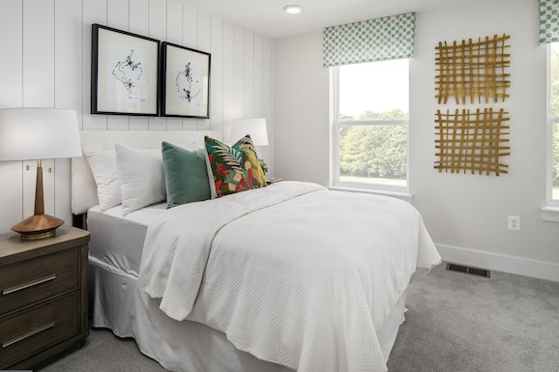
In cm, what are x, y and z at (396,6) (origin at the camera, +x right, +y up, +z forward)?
(109, 169, 344)

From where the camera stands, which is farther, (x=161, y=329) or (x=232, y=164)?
(x=232, y=164)

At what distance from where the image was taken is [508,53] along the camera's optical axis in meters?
3.28

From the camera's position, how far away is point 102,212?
7.68ft

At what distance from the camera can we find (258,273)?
1.50m

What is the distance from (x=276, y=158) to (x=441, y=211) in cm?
205

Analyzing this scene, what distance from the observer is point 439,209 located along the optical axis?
12.2ft

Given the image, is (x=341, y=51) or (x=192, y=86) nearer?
(x=192, y=86)

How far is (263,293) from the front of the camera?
147cm

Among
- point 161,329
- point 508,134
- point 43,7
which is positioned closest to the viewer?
point 161,329

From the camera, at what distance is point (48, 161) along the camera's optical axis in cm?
238

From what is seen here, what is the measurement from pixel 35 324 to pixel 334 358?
5.08 feet

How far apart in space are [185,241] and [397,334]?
58.0 inches

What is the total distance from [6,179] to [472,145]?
3.71 m

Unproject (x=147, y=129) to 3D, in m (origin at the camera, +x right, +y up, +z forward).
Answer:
(-1.11, 0.47, 3.04)

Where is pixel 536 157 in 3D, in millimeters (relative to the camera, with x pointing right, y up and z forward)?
(2252, 246, 3230)

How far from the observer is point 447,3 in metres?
3.38

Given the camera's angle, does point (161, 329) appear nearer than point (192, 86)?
Yes

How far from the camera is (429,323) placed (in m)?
2.45

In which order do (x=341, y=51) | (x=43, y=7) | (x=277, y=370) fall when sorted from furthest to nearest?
1. (x=341, y=51)
2. (x=43, y=7)
3. (x=277, y=370)

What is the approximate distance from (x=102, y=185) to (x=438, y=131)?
3.06 meters

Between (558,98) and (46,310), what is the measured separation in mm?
4087

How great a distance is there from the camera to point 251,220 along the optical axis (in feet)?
5.97
